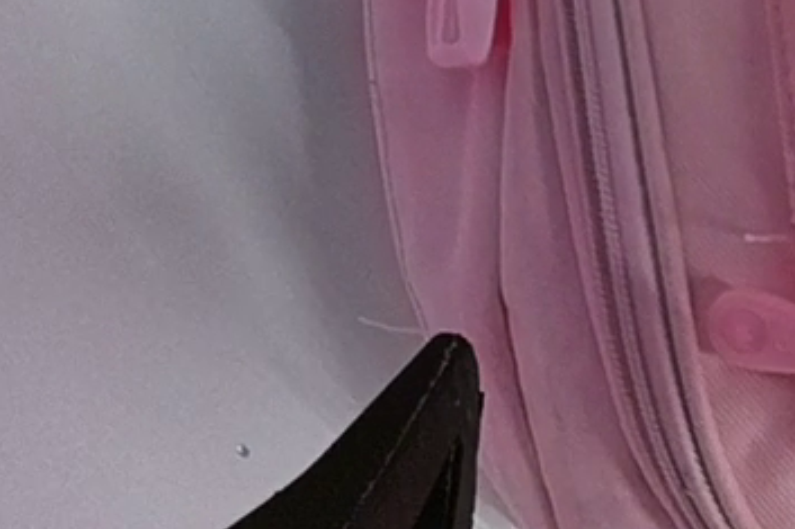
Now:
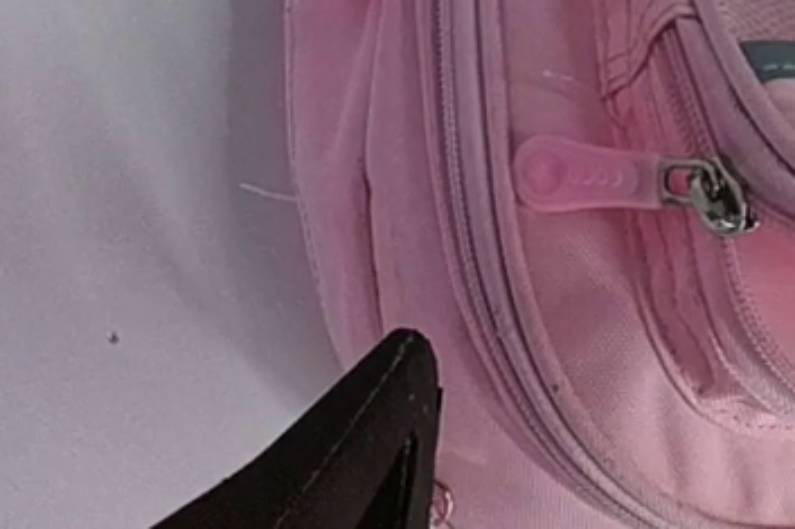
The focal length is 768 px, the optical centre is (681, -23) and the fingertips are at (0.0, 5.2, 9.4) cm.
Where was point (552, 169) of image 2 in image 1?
[753, 331]
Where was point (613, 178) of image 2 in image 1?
out of view
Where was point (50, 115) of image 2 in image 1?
[134, 199]
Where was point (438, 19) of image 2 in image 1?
[590, 146]
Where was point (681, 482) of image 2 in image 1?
out of view
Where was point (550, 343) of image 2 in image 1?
[742, 495]
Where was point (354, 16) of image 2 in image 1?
[454, 96]
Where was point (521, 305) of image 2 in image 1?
[711, 464]
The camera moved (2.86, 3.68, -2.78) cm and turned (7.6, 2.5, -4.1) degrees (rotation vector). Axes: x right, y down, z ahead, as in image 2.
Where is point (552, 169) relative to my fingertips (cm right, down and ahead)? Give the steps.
Same point in image 1: (753, 331)
Lens distortion: noticeable, but triangulation still works here
Corrected for the turn = (753, 331) rotated by (-7.6, -2.5, 4.1) degrees = (692, 466)
Parallax in y = 466 - 169 = 297 px
Pixels from centre = 466 - (-23) = 489 px
Depth = (focal length × move down - pixels from centre × move ahead) / parallax = (768 × 3.68 - 489 × (-2.78)) / 297 = (2826.24 - (-1359.42)) / 297 = 4185.66 / 297 = 14.1 cm
Right of the camera ≈ -2.4 cm
Down from the camera ≈ 3.7 cm
From the fingertips = (right, down, depth) - fingertips = (-2.4, 3.7, 14.1) - (0.0, 5.2, 9.4) = (-2.4, -1.5, 4.7) cm
Between the fingers? no
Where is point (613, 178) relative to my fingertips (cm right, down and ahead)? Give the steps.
Same point in image 1: out of view, so can't triangulate
Estimated depth ≈ 13.5 cm
Right of the camera = (x - centre x) × depth / focal length = (613 - 681) × 13.5 / 768 = -1.2 cm
Down from the camera = (y - centre y) × depth / focal length = (178 - (-23)) × 13.5 / 768 = 3.5 cm
From the fingertips = (right, down, depth) - fingertips = (-1.2, 3.5, 13.5) - (0.0, 5.2, 9.4) = (-1.2, -1.7, 4.1) cm
Between the fingers? no
